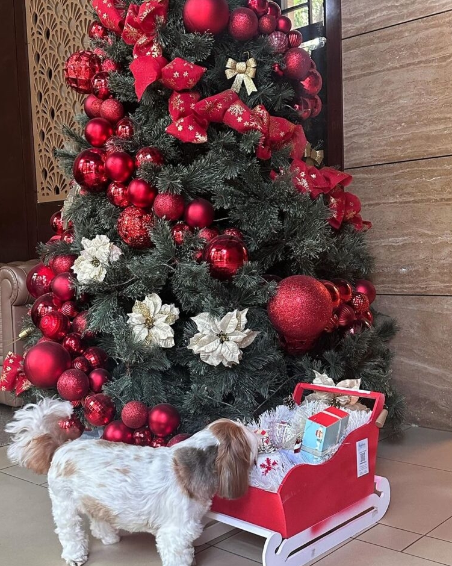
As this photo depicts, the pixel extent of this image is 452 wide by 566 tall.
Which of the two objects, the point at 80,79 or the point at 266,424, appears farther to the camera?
the point at 80,79

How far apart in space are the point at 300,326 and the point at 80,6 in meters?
3.09

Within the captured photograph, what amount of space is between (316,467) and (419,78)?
5.86ft

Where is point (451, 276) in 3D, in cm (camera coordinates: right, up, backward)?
(94, 3, -249)

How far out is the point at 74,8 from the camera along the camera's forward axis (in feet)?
12.7

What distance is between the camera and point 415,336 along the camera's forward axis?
2.61 m

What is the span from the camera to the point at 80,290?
186 centimetres

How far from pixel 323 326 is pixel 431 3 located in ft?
5.24

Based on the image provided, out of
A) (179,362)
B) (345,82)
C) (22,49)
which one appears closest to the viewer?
(179,362)

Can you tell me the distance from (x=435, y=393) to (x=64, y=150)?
5.93 ft

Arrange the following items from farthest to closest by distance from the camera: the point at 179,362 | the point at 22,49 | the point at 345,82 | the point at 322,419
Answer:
the point at 22,49 > the point at 345,82 > the point at 179,362 > the point at 322,419

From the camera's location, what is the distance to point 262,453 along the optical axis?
4.99 feet

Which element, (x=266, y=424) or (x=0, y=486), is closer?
(x=266, y=424)

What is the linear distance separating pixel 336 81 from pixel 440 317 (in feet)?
3.89

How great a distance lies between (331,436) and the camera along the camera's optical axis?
151 centimetres

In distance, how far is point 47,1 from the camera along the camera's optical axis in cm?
412

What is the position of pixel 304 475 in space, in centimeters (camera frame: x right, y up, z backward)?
(19, -47, -145)

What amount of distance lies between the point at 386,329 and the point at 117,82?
1.40 meters

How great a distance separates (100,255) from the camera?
6.01ft

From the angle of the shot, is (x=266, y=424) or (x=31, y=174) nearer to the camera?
(x=266, y=424)

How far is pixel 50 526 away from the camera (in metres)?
1.74

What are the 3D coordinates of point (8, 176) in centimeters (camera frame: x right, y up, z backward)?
(-169, 83, -463)

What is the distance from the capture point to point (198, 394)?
171cm
